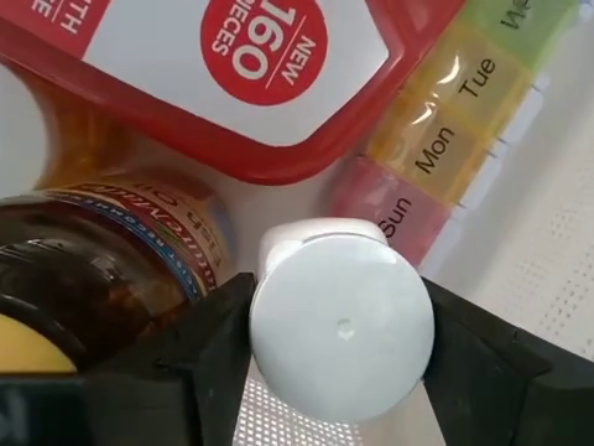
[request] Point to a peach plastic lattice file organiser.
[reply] No peach plastic lattice file organiser in view, so I can't say.
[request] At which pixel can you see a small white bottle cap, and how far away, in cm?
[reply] (343, 335), 8.1 centimetres
